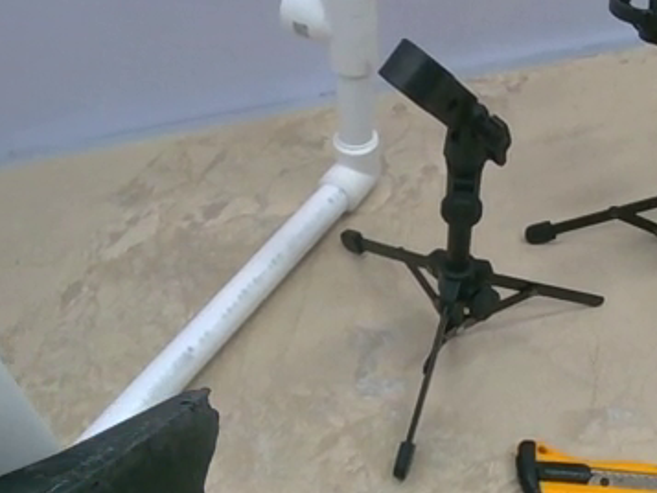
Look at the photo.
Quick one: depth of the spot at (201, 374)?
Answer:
I'd estimate 53.1 centimetres.
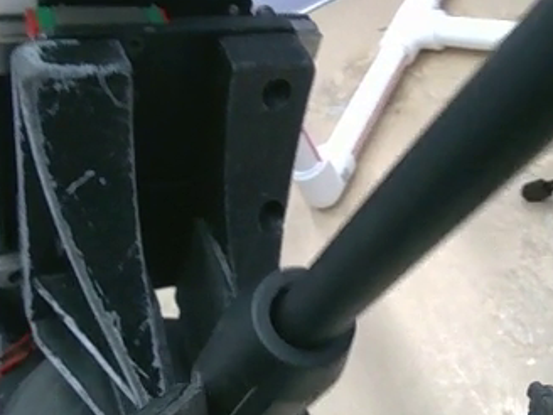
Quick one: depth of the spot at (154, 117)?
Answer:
I'd estimate 18.2 centimetres.
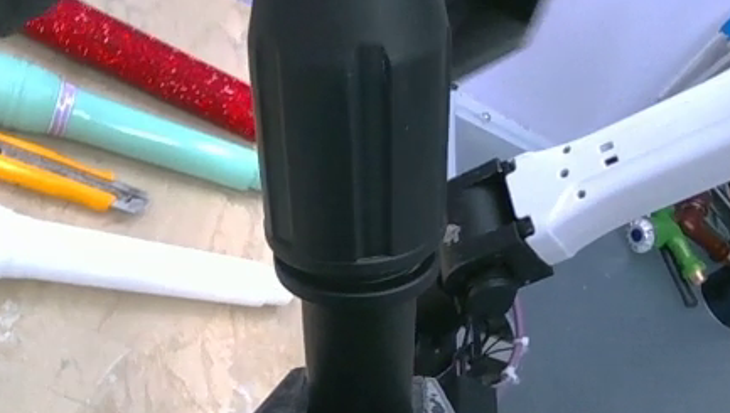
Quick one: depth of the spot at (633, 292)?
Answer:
I'd estimate 75.7 centimetres.
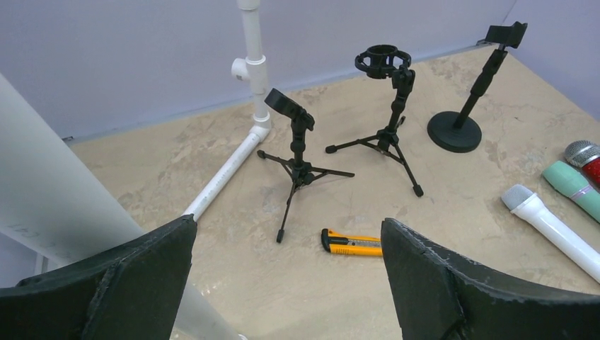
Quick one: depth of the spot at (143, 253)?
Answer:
I'd estimate 9.7 centimetres.
